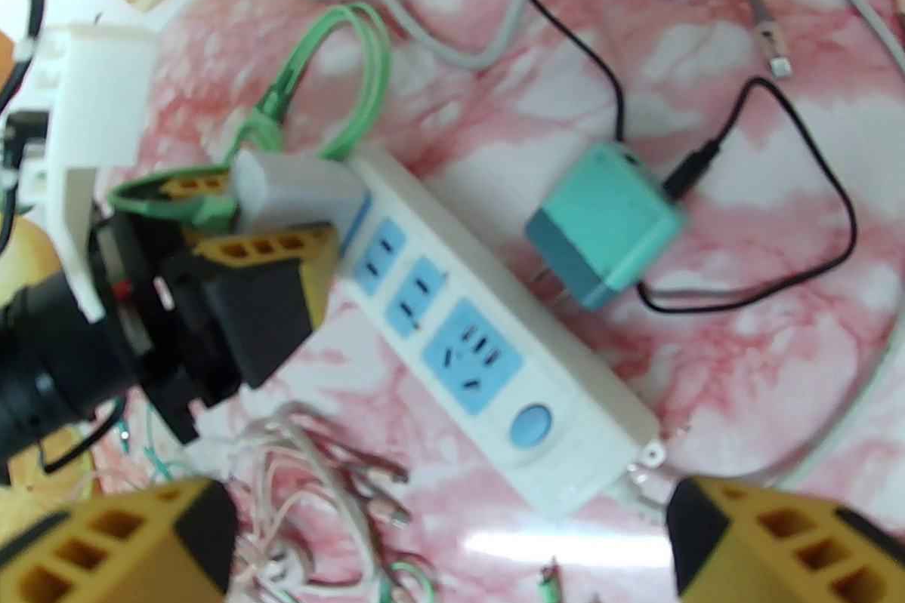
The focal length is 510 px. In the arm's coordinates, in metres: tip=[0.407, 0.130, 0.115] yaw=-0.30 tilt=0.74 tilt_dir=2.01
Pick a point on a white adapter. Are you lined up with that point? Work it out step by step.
White adapter: pixel (530, 395)
Where the gripper would land if lowered vertically: (589, 428)
Gap right in the image: about -0.022 m
Gap up in the image: about 0.011 m
Image right, in the arm's axes = (cos(yaw), sin(yaw)) = (cos(-0.30), sin(-0.30)) = (0.955, -0.296)
Image up, in the arm's axes = (-sin(yaw), cos(yaw)) = (0.296, 0.955)
Move = gap right * image right + gap up * image up = -0.022 * (0.955, -0.296) + 0.011 * (0.296, 0.955) = (-0.018, 0.017) m
Target = tip + move = (0.407, 0.130) + (-0.018, 0.017) = (0.389, 0.147) m
Length of the move = sqrt((-0.018)^2 + 0.017^2) = 0.025 m
Lined up (within 0.02 m)? 0.025 >= 0.02, so no
